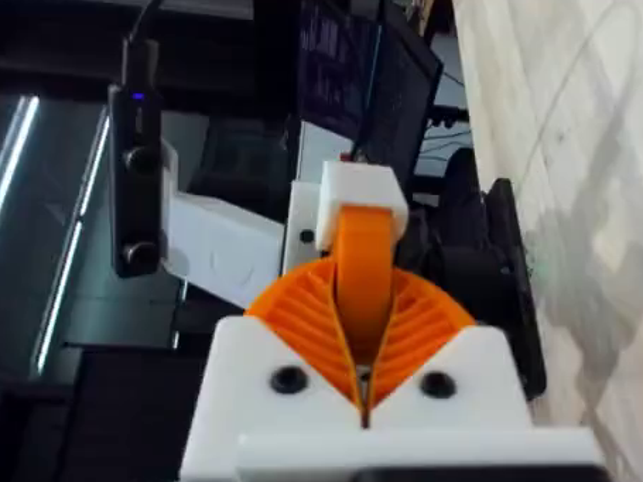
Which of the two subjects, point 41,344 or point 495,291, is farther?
point 41,344

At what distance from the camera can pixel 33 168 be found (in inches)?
121.35

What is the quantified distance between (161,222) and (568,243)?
27.7 centimetres

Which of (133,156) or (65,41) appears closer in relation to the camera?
(133,156)

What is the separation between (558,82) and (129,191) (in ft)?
1.06

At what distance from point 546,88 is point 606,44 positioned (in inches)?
3.24

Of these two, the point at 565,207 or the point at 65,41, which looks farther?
the point at 65,41

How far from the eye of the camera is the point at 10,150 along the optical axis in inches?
119.17

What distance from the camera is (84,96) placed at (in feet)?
10.39

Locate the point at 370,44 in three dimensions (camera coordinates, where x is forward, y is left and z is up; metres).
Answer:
(1.072, -0.104, 0.410)

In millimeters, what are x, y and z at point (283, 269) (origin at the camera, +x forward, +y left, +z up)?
(286, 21, -16)

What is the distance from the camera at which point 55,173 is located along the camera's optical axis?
3105 millimetres

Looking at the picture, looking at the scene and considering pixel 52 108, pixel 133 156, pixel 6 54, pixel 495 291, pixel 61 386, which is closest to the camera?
pixel 133 156

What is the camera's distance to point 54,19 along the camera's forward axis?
123.34 inches

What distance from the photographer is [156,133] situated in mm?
314

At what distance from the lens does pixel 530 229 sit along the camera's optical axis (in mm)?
419

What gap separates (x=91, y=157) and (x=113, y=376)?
1766 mm

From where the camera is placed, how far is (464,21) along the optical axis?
25.94 inches

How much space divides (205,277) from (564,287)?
0.25 m

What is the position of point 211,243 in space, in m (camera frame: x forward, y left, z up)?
(0.320, 0.067, -0.002)

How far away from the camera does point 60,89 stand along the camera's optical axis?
3.13 m

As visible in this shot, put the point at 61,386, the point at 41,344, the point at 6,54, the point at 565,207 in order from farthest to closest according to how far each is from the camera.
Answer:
the point at 6,54 → the point at 41,344 → the point at 61,386 → the point at 565,207

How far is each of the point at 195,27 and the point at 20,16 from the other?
99.5 cm
